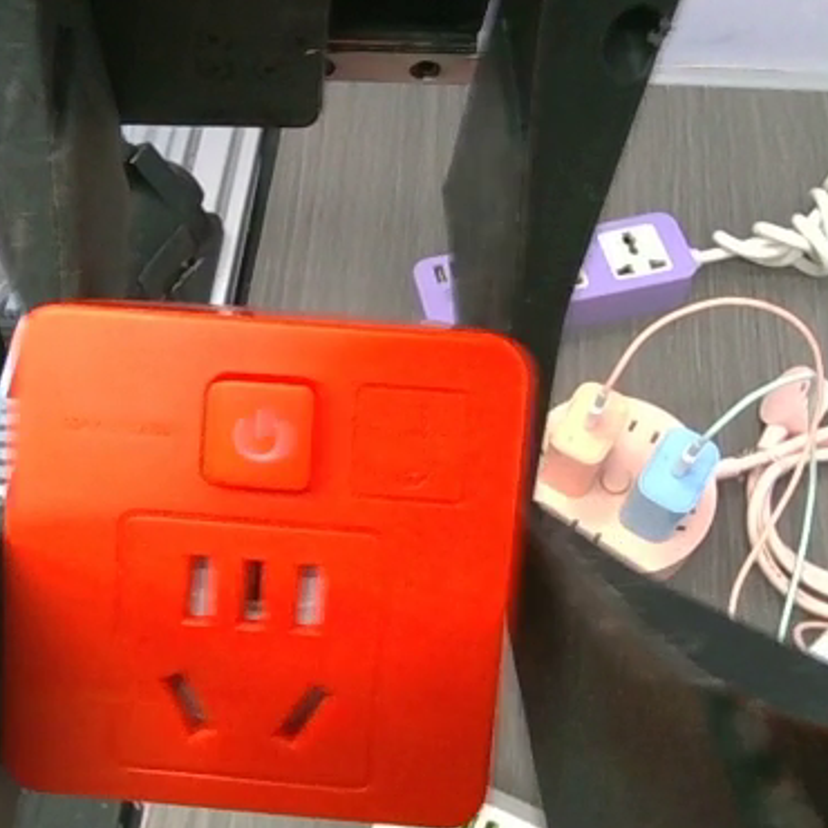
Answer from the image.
Looking at the red adapter and the power button, the one that is larger in real life is the red adapter.
To sit at the horizontal centre of the frame, the power button should move right.
